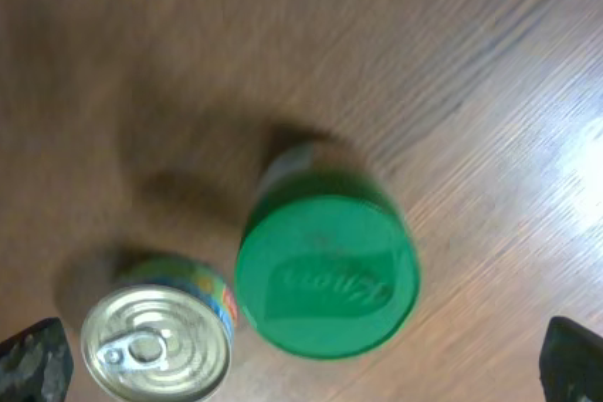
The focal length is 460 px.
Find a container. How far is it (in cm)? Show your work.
Location: (328, 279)
Edge pixels: (248, 225), (418, 282)
Apparent span = sqrt((418 - 248)^2 + (282 - 225)^2) = 179 px
Actual span ≈ 6.3 cm
Depth = focal length * actual span / apparent span = 460 * 6.3 / 179 = 16.2 cm
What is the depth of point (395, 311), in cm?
16.6
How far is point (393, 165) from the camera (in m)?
0.236
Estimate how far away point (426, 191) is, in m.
0.240
